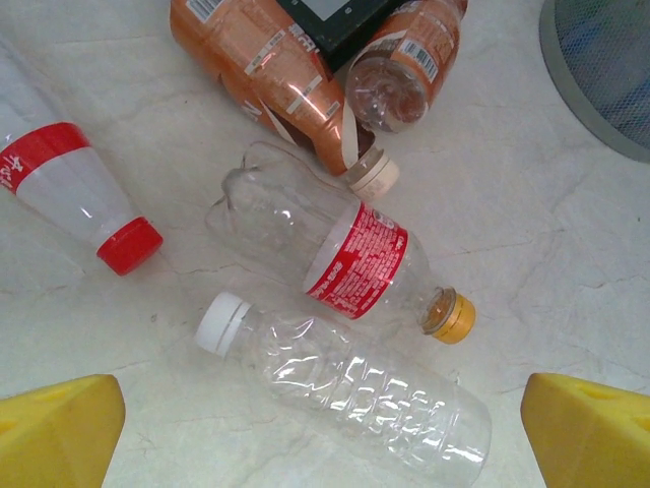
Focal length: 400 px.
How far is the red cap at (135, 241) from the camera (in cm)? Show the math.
Physical size ≈ 2.8 cm
Edges: (109, 265), (153, 227)
Size in pixels = sqrt((153 - 109)^2 + (265 - 227)^2) = 58 px
Depth = focal length * physical size / size in pixels = 400 * 2.8 / 58 = 19.3 cm
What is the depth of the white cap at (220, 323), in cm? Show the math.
Physical size ≈ 3.0 cm
Edges: (207, 350), (235, 296)
Size in pixels = sqrt((235 - 207)^2 + (350 - 296)^2) = 61 px
Depth = focal length * physical size / size in pixels = 400 * 3.0 / 61 = 19.7 cm
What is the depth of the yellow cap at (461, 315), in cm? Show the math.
Physical size ≈ 2.8 cm
Edges: (445, 343), (470, 301)
Size in pixels = sqrt((470 - 445)^2 + (343 - 301)^2) = 49 px
Depth = focal length * physical size / size in pixels = 400 * 2.8 / 49 = 22.9 cm
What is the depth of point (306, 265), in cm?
20.3
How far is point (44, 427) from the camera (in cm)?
6.8
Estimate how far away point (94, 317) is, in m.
0.212
